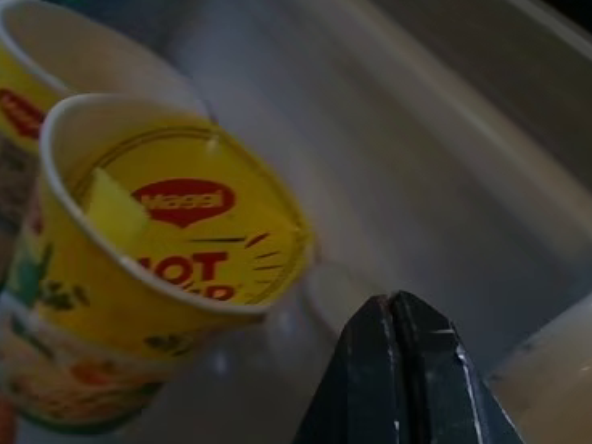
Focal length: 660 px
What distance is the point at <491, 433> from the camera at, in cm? Looks like 7.3 cm.
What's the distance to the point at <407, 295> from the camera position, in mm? 97 mm or so.
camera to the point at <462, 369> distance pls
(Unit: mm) It's roughly 80 mm from the lens.
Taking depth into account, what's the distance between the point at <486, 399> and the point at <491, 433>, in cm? Close to 0.5 cm.
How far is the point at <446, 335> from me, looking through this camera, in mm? It's about 87 mm away.
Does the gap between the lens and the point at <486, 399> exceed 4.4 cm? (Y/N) Y.
